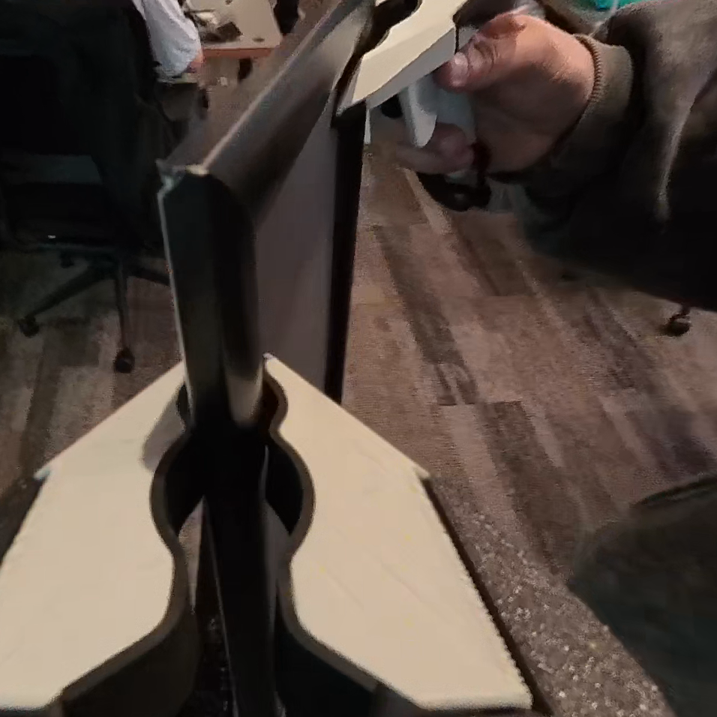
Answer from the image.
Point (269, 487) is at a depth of 0.11 m.
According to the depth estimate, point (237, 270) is 0.09 m from the camera.
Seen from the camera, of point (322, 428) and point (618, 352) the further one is point (618, 352).
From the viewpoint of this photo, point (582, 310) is 2.37 m away.
